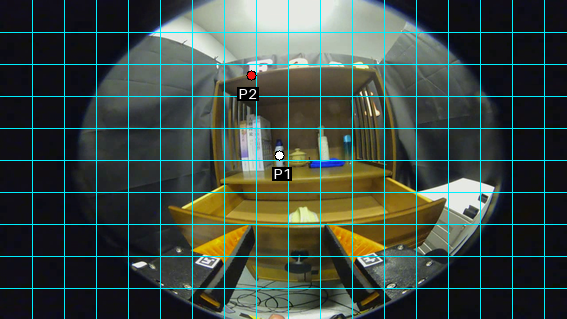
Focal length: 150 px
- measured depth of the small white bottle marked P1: 60.9 centimetres
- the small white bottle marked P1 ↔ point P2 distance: 37.9 centimetres
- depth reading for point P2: 36.8 centimetres
